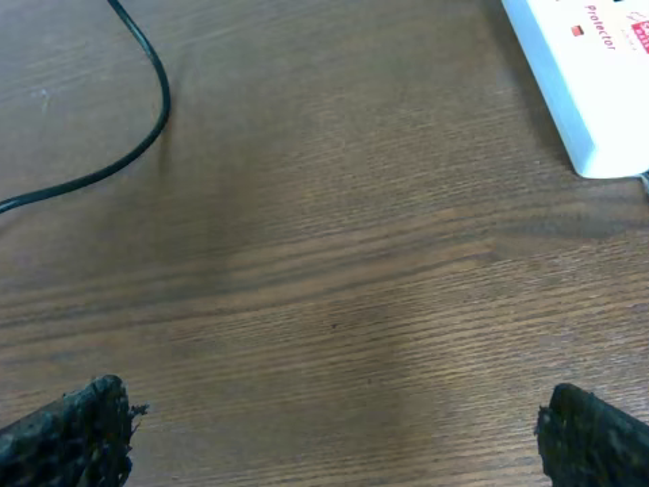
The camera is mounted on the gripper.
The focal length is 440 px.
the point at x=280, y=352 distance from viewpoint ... 185 millimetres
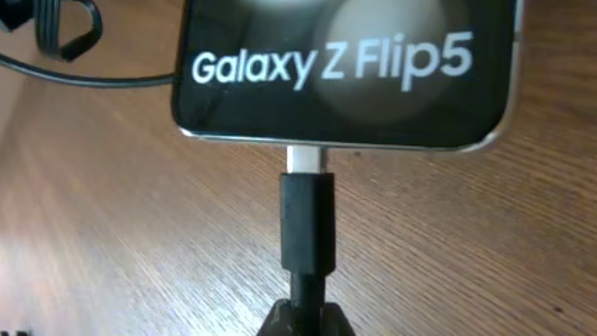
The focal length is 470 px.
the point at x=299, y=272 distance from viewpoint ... 90 millimetres
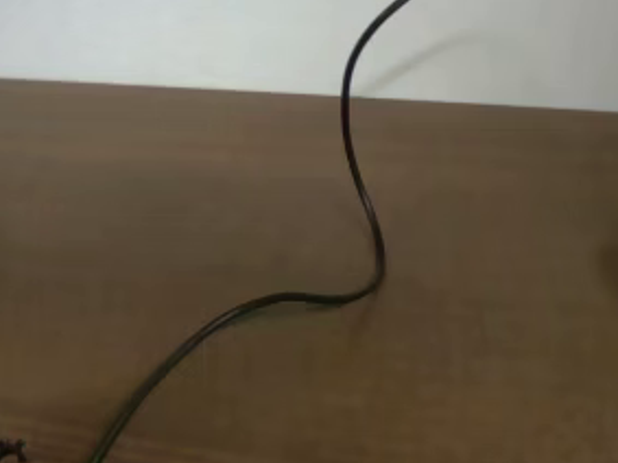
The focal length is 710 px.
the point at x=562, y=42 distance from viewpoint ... 584 millimetres
